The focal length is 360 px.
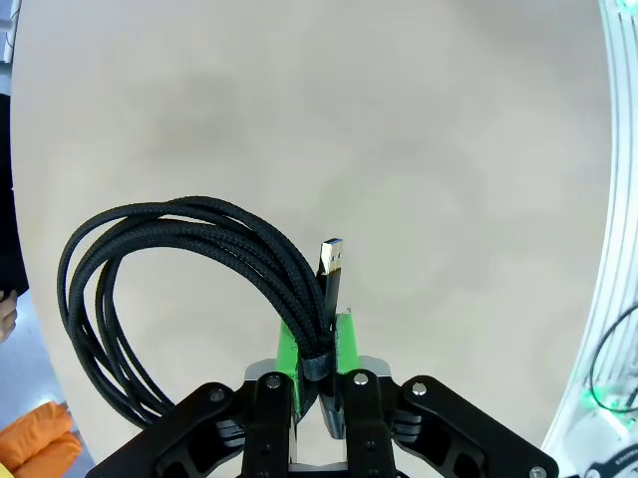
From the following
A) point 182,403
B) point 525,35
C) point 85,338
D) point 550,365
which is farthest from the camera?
point 550,365

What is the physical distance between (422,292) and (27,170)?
40.6 cm

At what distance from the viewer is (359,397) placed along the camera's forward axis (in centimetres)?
9.9

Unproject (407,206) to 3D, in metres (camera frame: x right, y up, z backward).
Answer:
(0.067, 0.030, -0.266)

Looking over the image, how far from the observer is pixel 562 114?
23.4 cm

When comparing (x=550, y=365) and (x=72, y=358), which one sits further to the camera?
(x=72, y=358)

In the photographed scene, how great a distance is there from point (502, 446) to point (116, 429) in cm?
45.5

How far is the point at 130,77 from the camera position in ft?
0.842

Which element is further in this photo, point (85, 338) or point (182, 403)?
point (85, 338)

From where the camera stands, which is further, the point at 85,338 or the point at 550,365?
the point at 550,365

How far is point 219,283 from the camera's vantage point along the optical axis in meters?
0.296

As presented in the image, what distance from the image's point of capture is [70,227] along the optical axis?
298 mm

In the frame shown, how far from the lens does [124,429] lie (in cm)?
36.3

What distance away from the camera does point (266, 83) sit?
9.90 inches

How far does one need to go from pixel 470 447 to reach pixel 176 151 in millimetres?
277

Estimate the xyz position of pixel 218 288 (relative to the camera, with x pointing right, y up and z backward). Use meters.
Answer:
(-0.084, -0.036, -0.297)

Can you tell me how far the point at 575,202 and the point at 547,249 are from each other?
48 mm

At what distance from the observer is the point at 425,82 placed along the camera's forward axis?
24.1 cm

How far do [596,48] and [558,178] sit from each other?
0.132 metres

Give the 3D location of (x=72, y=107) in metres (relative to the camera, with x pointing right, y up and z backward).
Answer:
(-0.231, 0.131, -0.266)

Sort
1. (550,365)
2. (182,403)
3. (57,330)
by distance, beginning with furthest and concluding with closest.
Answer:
(57,330)
(550,365)
(182,403)

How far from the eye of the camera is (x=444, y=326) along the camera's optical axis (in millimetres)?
289

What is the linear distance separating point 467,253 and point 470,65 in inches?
5.82
